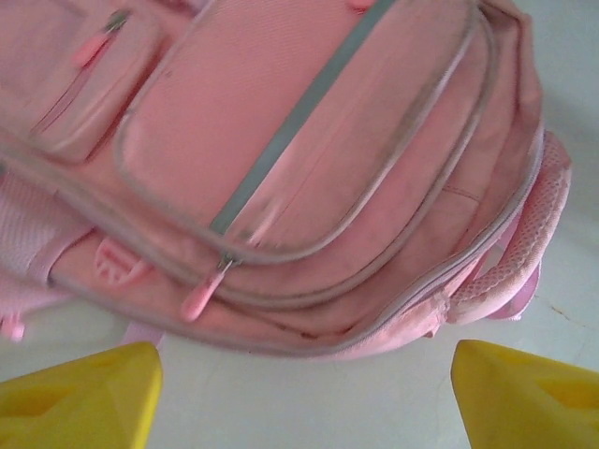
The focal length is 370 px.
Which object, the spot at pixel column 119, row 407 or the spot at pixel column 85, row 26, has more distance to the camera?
the spot at pixel column 85, row 26
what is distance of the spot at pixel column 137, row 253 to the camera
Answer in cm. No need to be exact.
~21 centimetres
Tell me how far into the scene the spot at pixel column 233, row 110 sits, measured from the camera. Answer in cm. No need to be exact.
~22 centimetres
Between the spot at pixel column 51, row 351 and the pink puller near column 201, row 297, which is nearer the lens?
the pink puller near column 201, row 297
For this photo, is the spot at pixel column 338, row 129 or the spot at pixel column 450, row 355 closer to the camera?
the spot at pixel column 338, row 129
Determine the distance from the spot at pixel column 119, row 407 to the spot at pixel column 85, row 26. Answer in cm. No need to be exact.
~26 centimetres
